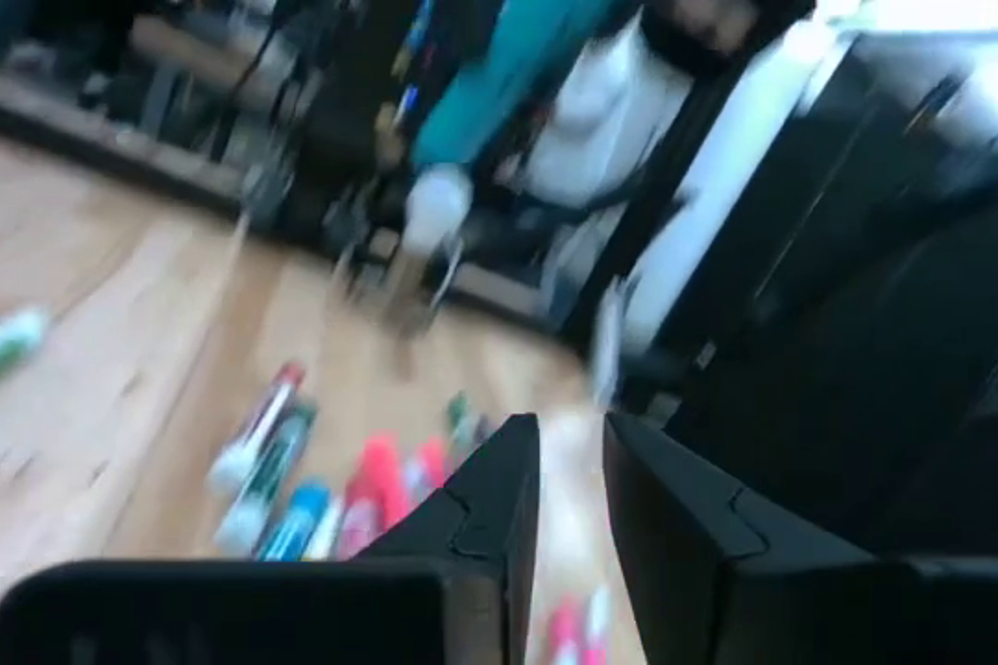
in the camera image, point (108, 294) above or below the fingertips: above
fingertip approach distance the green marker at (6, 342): 203 mm
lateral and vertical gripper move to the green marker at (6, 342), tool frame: 289 mm left; 56 mm down
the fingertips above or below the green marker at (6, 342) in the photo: below
